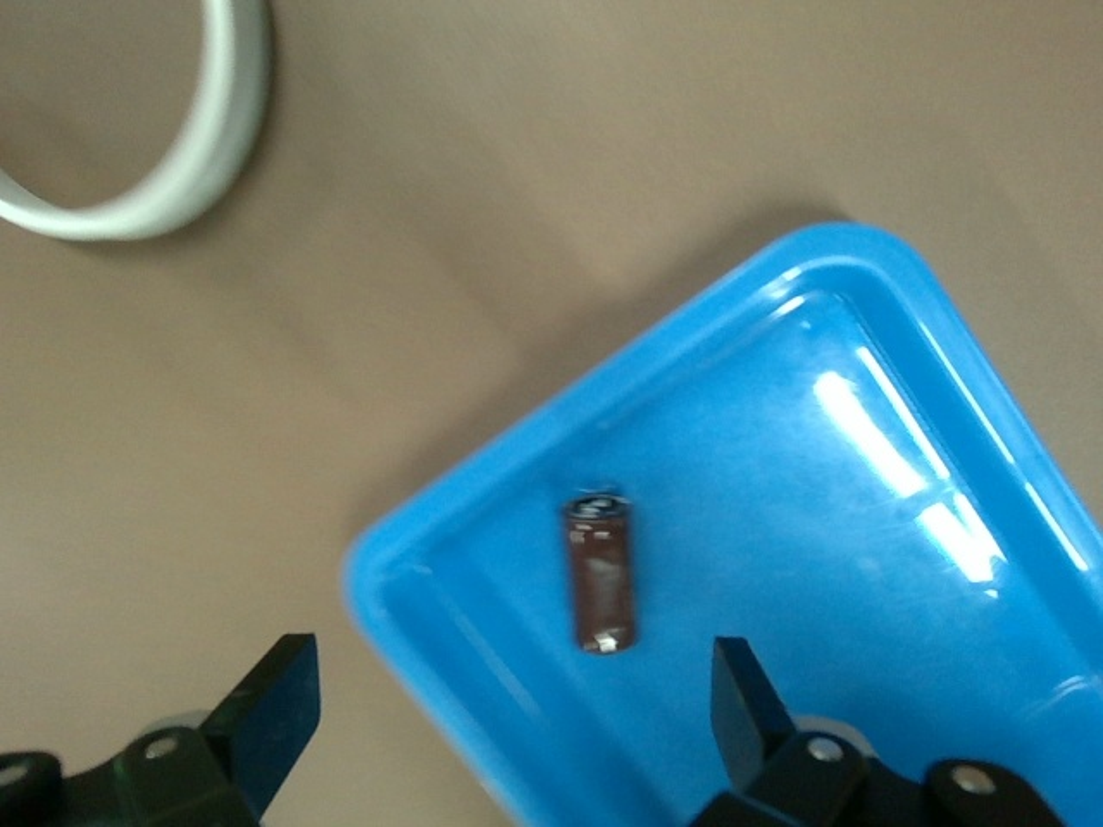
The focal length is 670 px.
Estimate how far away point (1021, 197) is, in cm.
23.5
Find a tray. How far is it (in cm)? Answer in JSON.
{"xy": [852, 503], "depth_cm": 27.0}
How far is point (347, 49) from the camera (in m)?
0.260
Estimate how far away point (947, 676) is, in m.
0.281
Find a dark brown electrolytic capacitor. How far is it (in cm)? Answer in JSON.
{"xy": [595, 521], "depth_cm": 26.4}
